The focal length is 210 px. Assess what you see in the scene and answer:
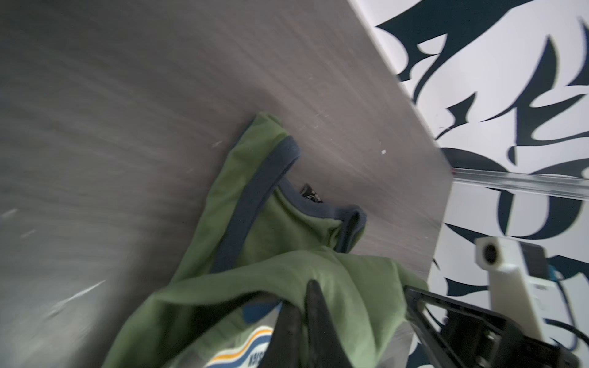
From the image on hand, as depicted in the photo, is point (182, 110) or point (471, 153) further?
point (471, 153)

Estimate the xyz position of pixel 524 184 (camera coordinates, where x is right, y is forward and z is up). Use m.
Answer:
(0.576, 0.527, -0.016)

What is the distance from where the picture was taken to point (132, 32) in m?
0.131

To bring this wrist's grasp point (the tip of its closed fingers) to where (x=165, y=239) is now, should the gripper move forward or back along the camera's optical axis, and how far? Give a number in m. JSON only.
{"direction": "forward", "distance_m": 0.061}

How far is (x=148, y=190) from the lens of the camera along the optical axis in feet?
0.476

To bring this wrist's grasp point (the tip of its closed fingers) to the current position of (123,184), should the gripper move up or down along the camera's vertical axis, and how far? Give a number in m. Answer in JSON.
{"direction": "up", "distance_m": 0.047}

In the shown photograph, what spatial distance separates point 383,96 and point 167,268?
0.341m

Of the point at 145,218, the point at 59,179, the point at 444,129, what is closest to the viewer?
the point at 59,179

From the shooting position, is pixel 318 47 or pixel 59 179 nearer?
pixel 59 179

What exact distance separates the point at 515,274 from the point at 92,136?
0.350 meters

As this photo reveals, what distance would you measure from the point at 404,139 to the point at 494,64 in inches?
6.03

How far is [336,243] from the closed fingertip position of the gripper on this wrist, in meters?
0.166

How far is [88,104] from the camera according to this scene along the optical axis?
0.122 m

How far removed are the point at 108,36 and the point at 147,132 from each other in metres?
0.054

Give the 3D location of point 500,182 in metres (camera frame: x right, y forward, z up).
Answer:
(0.544, 0.556, -0.013)

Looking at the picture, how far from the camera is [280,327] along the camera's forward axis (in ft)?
0.217

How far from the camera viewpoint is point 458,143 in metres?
0.507

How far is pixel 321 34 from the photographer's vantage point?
23.0cm

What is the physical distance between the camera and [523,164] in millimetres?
493

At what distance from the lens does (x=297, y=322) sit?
0.225 ft

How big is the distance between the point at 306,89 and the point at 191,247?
0.593ft

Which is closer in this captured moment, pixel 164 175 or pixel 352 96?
pixel 164 175

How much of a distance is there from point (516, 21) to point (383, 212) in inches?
11.25

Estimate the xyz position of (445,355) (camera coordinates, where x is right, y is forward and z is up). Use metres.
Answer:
(0.116, 0.164, -0.133)

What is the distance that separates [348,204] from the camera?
299mm

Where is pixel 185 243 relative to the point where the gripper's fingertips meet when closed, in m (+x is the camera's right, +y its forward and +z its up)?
(-0.091, 0.071, 0.002)

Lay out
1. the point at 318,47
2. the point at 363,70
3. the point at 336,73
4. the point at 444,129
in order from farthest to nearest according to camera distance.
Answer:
the point at 444,129, the point at 363,70, the point at 336,73, the point at 318,47
